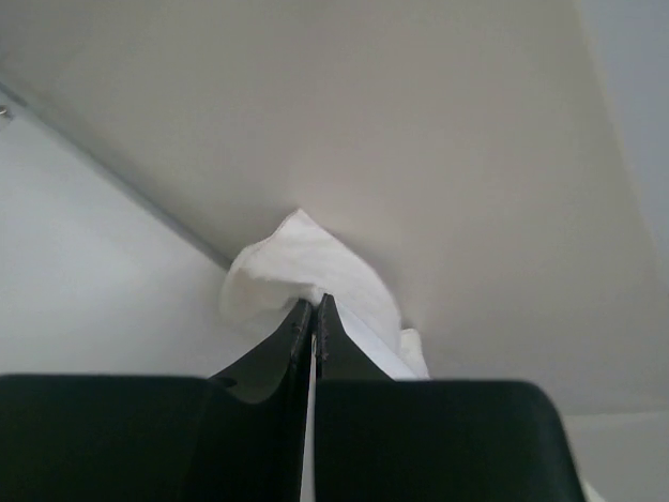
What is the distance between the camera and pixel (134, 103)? about 47.9 centimeters
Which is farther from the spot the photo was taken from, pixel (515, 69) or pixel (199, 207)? pixel (199, 207)
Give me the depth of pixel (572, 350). about 71.7 centimeters
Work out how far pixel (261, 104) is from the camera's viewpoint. about 44.8 centimeters
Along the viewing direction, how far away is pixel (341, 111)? about 43.6 centimeters
